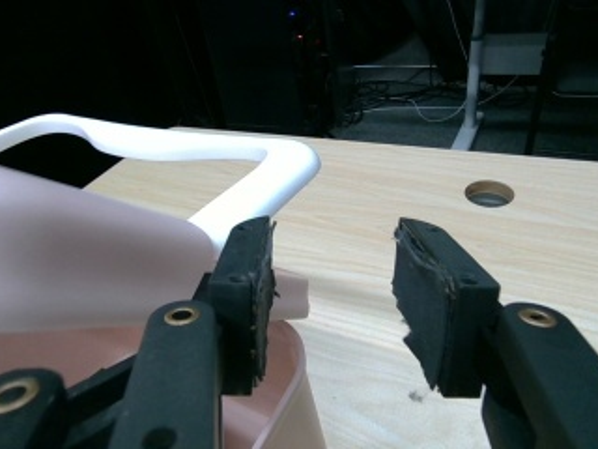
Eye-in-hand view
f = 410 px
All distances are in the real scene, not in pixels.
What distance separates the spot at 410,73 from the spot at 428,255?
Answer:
about 2351 millimetres
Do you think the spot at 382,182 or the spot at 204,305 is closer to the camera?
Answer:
the spot at 204,305
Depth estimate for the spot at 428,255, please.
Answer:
about 87 millimetres
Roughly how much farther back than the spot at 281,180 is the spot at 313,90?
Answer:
about 1667 millimetres
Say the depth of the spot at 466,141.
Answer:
about 1636 millimetres
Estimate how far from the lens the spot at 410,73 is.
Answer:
about 2209 millimetres
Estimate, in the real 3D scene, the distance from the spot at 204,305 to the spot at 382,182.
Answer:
about 443 millimetres
